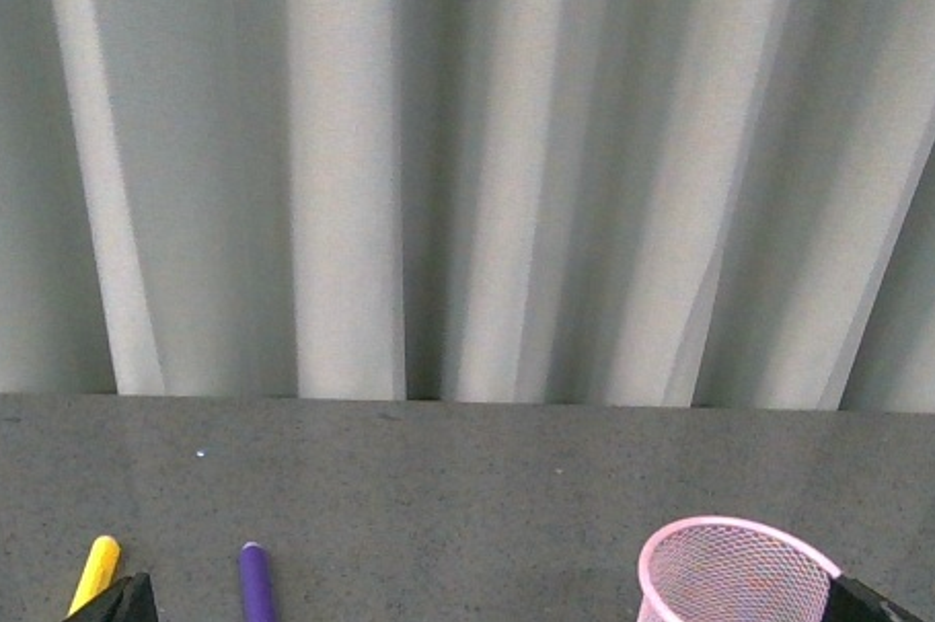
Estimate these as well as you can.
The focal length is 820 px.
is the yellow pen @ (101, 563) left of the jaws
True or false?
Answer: True.
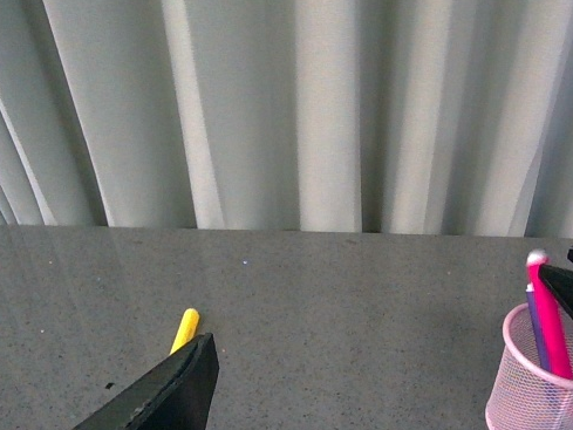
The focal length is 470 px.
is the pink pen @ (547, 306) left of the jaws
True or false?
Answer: False.
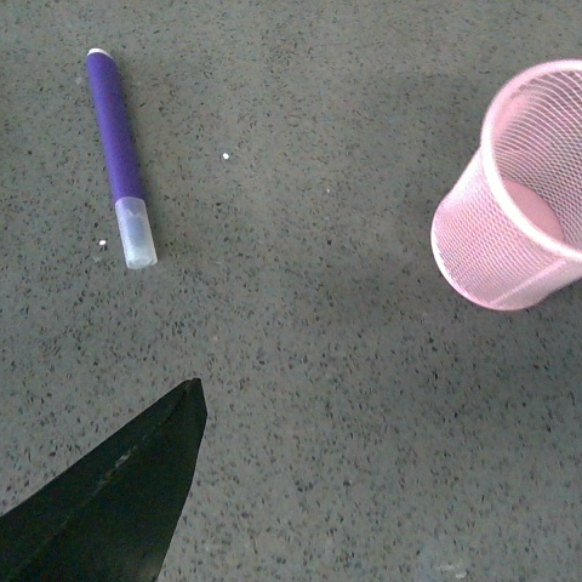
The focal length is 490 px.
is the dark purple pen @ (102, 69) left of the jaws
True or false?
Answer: True.
